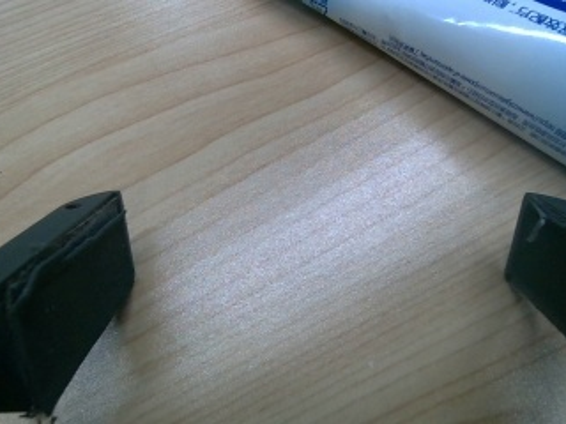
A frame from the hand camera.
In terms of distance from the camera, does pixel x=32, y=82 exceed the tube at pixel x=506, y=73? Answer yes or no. yes
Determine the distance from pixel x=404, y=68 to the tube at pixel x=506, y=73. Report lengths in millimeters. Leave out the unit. 34
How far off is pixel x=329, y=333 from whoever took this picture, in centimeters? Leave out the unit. 9.3
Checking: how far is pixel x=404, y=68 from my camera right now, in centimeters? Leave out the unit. 12.3
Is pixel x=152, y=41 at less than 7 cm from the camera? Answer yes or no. no
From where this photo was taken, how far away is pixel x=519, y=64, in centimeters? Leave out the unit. 9.4
